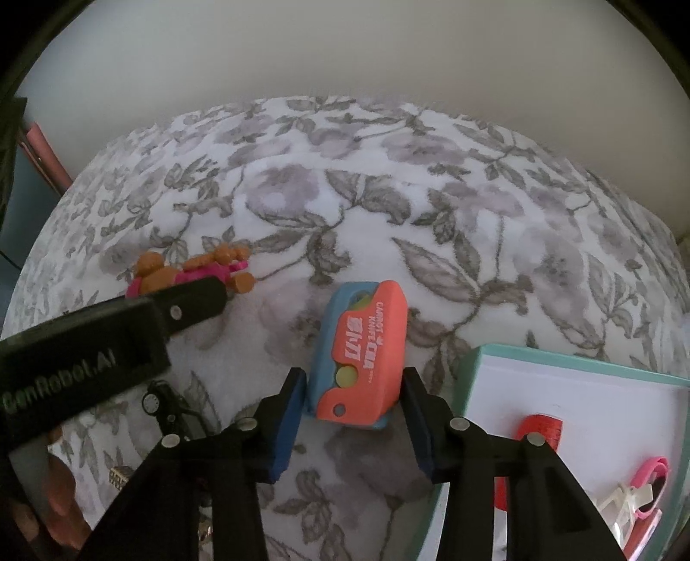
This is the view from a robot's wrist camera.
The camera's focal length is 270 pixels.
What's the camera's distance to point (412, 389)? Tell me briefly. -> Looks like 9.7 cm.
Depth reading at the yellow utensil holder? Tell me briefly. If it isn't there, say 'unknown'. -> unknown
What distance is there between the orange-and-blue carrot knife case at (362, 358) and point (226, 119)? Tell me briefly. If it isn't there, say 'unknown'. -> They're about 36.1 cm apart.
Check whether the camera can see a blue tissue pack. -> No.
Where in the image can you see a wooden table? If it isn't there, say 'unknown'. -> unknown
